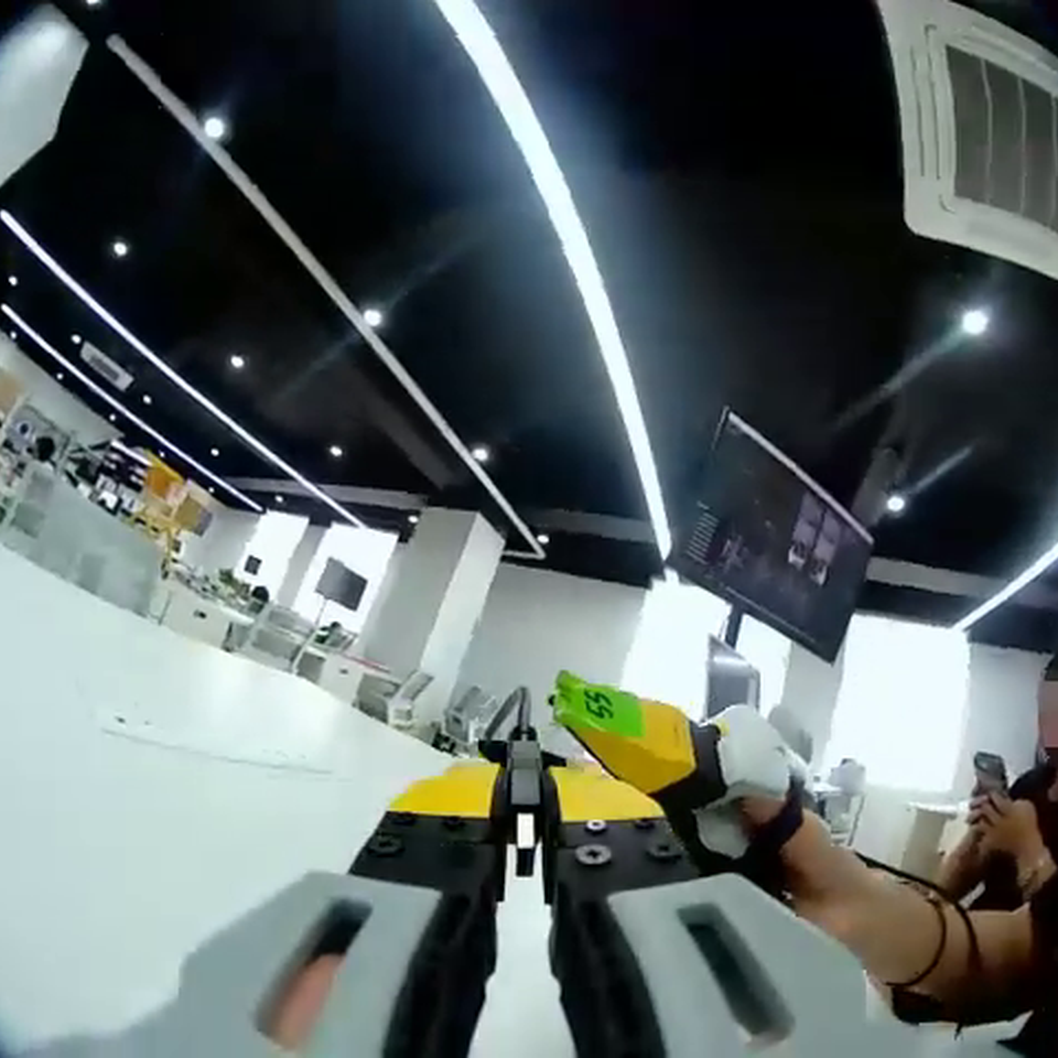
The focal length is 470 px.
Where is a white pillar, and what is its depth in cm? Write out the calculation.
Position in the image: (437, 594)
Edges: (384, 593), (475, 627)
Size in the image = √((475 − 384)² + (627 − 593)²) = 97 px
Actual size ≈ 99.7 cm
Depth = focal length × actual size / size in the image = 470 × 99.7 / 97 = 483.1 cm
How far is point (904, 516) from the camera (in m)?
2.78
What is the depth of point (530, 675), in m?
5.22
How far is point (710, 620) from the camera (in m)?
4.54
